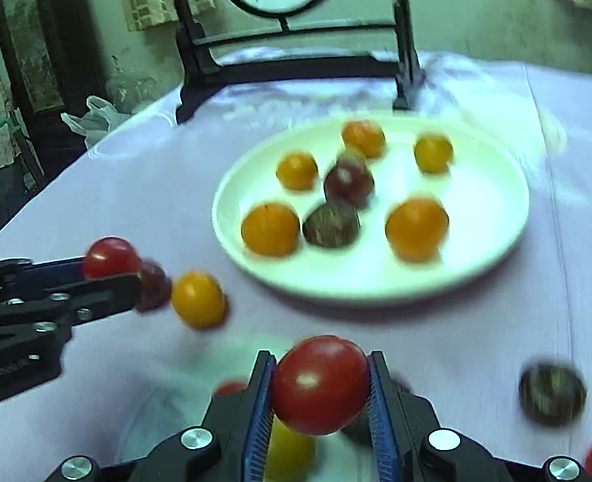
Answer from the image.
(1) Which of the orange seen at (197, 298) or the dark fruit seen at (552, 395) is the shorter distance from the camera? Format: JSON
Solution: {"estimate": "dark fruit"}
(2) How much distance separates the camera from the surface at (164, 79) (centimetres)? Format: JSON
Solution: {"estimate_cm": 145.0}
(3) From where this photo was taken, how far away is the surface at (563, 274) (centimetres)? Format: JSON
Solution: {"estimate_cm": 24.0}
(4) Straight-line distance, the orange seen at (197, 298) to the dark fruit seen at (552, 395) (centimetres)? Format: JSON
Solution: {"estimate_cm": 22.3}
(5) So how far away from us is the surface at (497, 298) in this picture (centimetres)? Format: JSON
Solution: {"estimate_cm": 24.2}
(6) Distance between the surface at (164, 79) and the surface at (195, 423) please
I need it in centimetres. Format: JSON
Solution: {"estimate_cm": 151.3}
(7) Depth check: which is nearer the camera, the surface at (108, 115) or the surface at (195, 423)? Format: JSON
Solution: {"estimate": "surface at (195, 423)"}
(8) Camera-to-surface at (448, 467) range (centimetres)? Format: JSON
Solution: {"estimate_cm": 6.3}
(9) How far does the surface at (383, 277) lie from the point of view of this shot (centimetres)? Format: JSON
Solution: {"estimate_cm": 26.9}
